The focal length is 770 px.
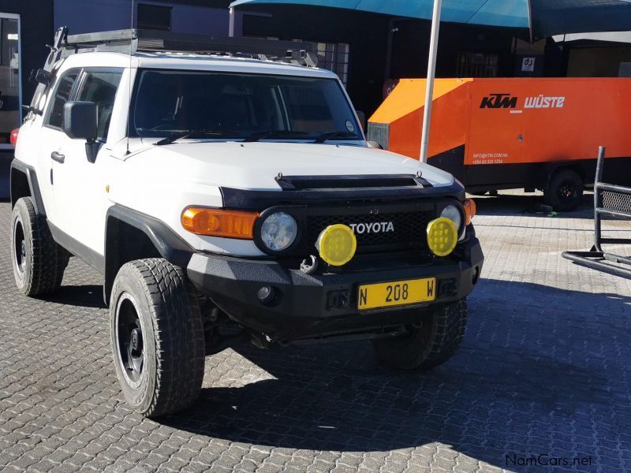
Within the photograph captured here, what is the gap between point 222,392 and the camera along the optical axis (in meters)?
4.74

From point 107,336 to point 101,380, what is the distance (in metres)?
0.87

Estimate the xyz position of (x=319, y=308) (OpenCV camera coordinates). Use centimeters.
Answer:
(2, 36, 386)

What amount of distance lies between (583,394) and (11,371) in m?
3.70

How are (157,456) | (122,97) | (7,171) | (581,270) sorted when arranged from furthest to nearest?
(7,171), (581,270), (122,97), (157,456)

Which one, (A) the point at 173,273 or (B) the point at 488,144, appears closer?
(A) the point at 173,273

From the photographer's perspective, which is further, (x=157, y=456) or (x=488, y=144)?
(x=488, y=144)

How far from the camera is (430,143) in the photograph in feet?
38.5

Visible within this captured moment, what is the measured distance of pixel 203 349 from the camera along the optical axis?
4.06m

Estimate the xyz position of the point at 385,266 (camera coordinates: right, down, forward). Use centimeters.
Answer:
(38, 16, 413)

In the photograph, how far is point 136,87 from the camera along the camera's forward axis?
4879 mm

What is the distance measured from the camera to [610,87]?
42.6ft

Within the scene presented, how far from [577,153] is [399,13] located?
462cm

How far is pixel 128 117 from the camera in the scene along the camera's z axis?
4816 millimetres

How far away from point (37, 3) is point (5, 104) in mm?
2190

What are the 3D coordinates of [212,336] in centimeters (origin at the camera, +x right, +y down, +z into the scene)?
(-60, 59, 449)

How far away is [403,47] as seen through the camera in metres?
18.8

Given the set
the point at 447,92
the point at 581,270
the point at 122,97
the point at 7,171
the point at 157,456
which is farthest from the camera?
the point at 7,171

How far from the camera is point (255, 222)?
383 cm

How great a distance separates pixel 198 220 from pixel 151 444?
3.99ft

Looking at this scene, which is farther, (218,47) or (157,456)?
(218,47)

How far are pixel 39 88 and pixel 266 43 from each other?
243cm

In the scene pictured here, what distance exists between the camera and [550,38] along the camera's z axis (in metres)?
19.2
